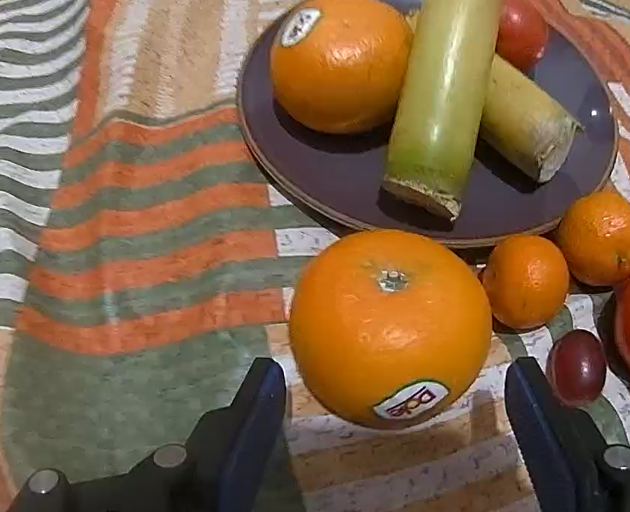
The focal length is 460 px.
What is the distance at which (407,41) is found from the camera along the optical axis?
0.18m

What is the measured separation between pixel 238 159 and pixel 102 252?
71 millimetres

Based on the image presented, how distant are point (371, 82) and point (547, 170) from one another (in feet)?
0.28

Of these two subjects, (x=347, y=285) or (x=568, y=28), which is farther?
(x=568, y=28)

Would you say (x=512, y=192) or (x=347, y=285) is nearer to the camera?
(x=347, y=285)

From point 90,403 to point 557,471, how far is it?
153 mm

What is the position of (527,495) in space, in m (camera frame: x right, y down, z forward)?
(0.065, 0.078, 0.121)

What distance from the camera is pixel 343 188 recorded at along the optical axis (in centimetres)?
18.8

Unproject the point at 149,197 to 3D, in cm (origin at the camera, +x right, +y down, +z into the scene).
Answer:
(-7.4, -2.5, 19.2)

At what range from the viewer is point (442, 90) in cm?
15.4

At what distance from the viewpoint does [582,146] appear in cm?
19.2

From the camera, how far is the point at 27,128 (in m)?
0.22

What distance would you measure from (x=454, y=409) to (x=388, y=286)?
5.2 cm

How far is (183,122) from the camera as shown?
21.3 cm

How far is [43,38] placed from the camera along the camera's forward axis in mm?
255

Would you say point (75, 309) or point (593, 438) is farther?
point (75, 309)

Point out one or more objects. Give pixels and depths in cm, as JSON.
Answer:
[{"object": "dark plate", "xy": [591, 142], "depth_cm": 19.0}, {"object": "patchwork striped blanket", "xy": [98, 187], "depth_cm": 19.4}, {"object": "grape", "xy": [578, 356], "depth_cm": 13.5}]

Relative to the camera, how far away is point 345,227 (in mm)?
184
